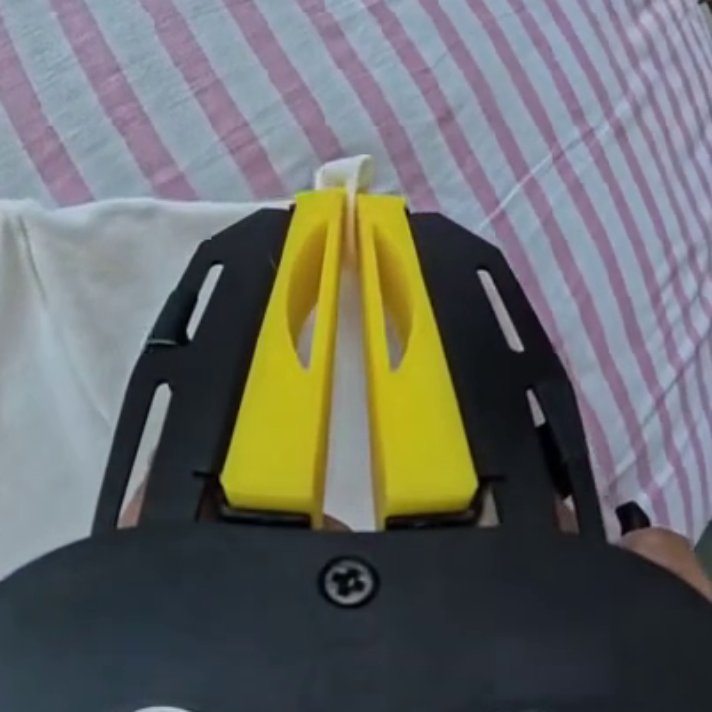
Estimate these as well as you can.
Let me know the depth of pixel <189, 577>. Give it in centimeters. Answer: The depth is 5.7 centimeters.
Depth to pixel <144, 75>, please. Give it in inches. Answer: I'd estimate 9.1 inches.
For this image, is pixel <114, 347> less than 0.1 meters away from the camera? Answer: Nope.
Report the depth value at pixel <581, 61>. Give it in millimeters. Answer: Roughly 390 millimeters.
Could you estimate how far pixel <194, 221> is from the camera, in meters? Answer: Somewhere near 0.260 meters.
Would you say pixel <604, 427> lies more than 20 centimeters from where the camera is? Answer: Yep.
